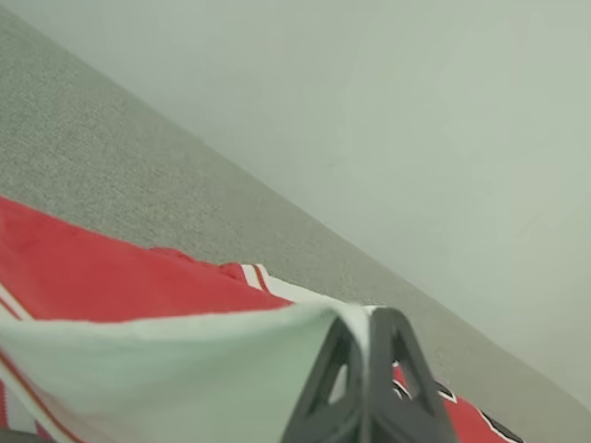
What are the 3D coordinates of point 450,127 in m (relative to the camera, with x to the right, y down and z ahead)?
(0.167, -0.101, 0.632)

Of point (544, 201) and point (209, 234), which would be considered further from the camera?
point (544, 201)

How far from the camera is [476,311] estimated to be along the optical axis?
0.75 metres

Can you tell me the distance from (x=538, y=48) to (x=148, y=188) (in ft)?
1.44

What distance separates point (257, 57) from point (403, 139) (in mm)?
173

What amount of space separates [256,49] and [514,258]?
402 mm

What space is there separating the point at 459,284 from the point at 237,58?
38.3cm

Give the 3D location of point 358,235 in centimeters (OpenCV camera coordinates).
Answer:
(7.3, 1.8, 68.0)

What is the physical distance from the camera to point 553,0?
1.895ft

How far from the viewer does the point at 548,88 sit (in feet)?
2.03

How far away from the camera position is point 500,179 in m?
0.66

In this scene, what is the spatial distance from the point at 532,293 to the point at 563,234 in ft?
0.30

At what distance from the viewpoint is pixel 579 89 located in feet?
2.03

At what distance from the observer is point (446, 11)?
0.58m

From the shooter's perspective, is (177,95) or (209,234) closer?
(209,234)

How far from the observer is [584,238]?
0.71 m

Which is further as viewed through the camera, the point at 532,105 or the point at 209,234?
the point at 532,105

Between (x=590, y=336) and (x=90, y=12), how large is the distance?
74.0cm

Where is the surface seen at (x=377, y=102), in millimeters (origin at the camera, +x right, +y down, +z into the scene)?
(85, -121, 612)

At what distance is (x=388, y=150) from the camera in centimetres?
63.7

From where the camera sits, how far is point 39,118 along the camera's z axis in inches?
13.72
